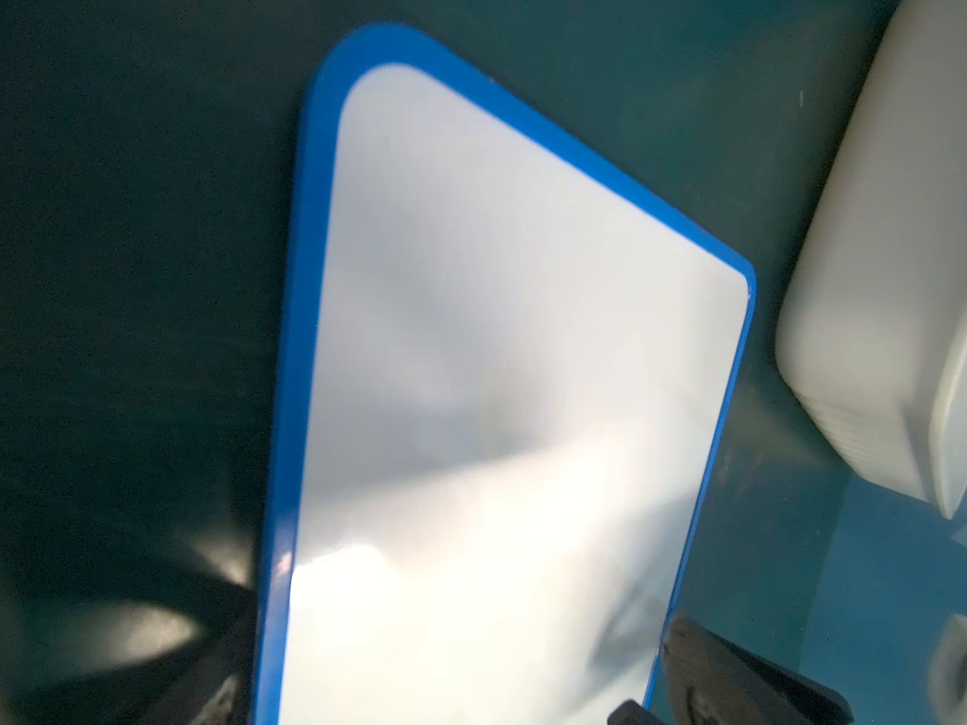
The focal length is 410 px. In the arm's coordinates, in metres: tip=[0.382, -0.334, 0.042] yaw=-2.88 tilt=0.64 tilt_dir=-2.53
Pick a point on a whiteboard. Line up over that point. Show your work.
Whiteboard: at (518, 315)
Where the gripper would land: (413, 560)
Error right in the image ~ 0.034 m
Error up in the image ~ 0.061 m
Image right, in the arm's axes = (cos(yaw), sin(yaw)) = (cos(-2.88), sin(-2.88)) = (-0.966, -0.259)
Image up, in the arm's axes = (-sin(yaw), cos(yaw)) = (0.259, -0.966)
Move = error right * image right + error up * image up = 0.034 * (-0.966, -0.259) + 0.061 * (0.259, -0.966) = (-0.017, -0.068) m
New position = tip + move = (0.382, -0.334) + (-0.017, -0.068) = (0.365, -0.402) m
Distance to move = sqrt((-0.017)**2 + (-0.068)**2) = 0.070 m
Lined up before the move (within 0.02 m)? 0.070 >= 0.02, so no
